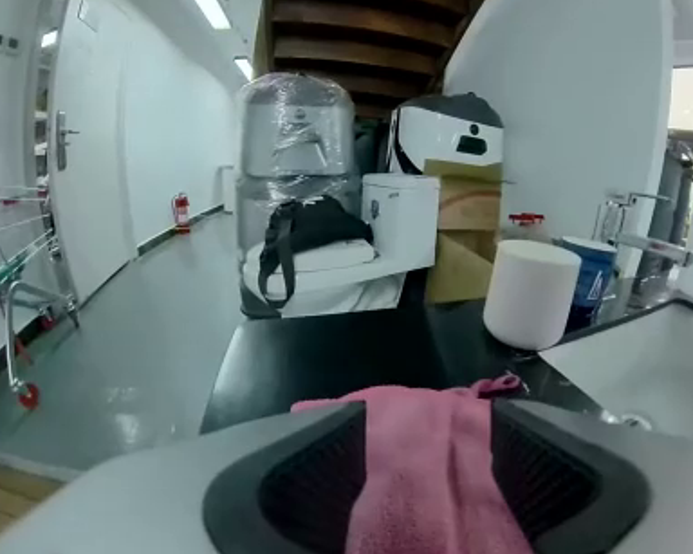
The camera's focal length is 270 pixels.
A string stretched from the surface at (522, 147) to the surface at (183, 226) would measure 3453 millimeters.
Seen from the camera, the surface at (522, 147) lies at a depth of 1128 millimeters.
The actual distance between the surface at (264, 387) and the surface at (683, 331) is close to 545 millimeters.
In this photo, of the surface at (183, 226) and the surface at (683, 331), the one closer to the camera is the surface at (683, 331).
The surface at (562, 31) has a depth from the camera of 709 millimeters.
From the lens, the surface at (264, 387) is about 213 millimeters away.
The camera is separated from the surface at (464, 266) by 811 millimeters.
